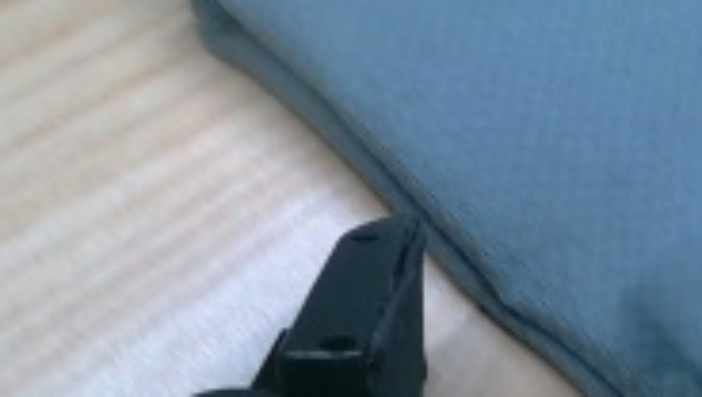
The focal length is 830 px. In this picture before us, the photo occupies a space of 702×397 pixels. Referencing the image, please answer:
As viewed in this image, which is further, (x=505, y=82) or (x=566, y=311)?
(x=505, y=82)

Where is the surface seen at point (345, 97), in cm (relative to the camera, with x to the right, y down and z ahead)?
(0.0, -1.6, 13.2)

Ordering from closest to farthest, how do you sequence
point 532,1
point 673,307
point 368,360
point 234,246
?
1. point 368,360
2. point 673,307
3. point 234,246
4. point 532,1

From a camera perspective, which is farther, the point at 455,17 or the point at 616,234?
the point at 455,17

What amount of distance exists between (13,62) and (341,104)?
5.5 cm

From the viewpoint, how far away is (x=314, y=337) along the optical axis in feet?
0.239

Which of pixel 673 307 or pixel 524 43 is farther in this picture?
pixel 524 43

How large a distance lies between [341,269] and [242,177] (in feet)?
0.163

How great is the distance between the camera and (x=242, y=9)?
0.454ft

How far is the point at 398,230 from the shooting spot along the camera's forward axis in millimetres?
92

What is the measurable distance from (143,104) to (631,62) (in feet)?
0.266

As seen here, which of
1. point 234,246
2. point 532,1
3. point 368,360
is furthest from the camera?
point 532,1

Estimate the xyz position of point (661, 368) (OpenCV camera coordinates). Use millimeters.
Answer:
(40, 22, 101)

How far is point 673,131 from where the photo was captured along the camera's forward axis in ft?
0.398

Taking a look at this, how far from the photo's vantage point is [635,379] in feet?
0.344

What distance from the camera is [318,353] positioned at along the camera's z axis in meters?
0.071

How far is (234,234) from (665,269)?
0.062m

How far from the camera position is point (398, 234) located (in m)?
0.092

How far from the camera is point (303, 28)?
138 mm

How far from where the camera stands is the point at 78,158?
5.29 inches

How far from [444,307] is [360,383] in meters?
0.044

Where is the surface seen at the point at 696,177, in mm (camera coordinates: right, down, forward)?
(50, -3, 115)

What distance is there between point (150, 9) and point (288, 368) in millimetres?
97
